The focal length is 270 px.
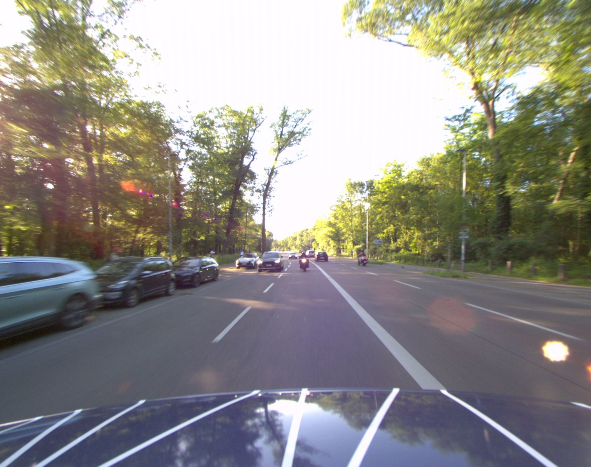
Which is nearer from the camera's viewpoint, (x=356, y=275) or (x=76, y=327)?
(x=76, y=327)

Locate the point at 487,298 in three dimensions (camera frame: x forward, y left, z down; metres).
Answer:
(8.53, -6.33, 2.14)

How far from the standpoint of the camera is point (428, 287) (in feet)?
37.2

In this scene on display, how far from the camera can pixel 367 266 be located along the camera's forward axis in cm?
2451

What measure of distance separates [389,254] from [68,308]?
4052cm

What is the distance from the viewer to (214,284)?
15025mm

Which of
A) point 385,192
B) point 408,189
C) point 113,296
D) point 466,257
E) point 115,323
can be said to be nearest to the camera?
point 115,323

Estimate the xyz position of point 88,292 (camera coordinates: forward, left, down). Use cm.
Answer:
(647, 485, 139)

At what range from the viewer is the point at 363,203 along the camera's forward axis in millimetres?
72436

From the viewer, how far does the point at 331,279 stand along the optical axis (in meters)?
15.4

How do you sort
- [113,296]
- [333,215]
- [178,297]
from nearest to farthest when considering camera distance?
[113,296], [178,297], [333,215]

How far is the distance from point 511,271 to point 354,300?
12.2 meters

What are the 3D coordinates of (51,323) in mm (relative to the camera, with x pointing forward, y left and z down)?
(5464, 4841, 1802)

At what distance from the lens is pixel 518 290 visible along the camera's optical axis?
32.8 ft

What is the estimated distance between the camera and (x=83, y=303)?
639 cm

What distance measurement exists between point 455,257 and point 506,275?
47.1 ft

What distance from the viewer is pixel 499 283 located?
12357mm

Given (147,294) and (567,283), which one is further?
(567,283)

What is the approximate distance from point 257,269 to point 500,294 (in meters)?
20.0

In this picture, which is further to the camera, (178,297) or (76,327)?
(178,297)

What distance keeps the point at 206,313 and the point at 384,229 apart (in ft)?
154

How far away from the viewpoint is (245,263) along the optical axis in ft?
86.1

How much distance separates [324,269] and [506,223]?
576 inches
